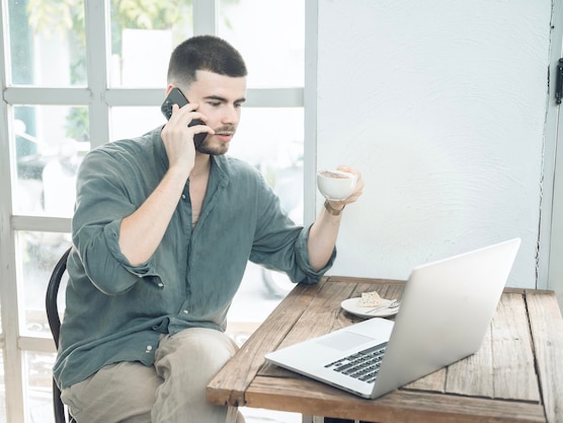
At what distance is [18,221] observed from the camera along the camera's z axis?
2267 mm

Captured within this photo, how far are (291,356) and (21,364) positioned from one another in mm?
1485

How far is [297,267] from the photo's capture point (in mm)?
1831

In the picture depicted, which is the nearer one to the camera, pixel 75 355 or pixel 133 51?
pixel 75 355

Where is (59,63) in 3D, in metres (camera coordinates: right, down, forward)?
(-0.71, -0.47, 2.19)

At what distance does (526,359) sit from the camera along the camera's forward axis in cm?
127

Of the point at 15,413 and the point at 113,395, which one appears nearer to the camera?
the point at 113,395

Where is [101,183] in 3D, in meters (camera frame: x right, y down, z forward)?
(-0.39, -0.06, 1.50)

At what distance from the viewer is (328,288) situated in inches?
71.0

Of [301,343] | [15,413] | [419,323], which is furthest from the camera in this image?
[15,413]

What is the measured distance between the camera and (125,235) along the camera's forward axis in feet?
4.65

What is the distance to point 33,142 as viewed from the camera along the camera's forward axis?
2.25m

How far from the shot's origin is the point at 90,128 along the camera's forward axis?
216cm

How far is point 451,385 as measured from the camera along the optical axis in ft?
3.76

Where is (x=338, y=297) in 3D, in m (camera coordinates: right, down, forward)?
(0.14, 0.21, 1.71)

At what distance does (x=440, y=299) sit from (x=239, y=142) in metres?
1.13

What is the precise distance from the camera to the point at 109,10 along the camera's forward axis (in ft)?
6.93

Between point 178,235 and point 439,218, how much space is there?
719 mm

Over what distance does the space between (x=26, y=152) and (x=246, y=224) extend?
90cm

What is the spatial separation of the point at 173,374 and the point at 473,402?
56 centimetres

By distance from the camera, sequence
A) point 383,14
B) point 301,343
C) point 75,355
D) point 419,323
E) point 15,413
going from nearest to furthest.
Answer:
point 419,323 → point 301,343 → point 75,355 → point 383,14 → point 15,413

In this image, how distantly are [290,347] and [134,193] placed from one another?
58 cm

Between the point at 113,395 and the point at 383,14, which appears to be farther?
the point at 383,14
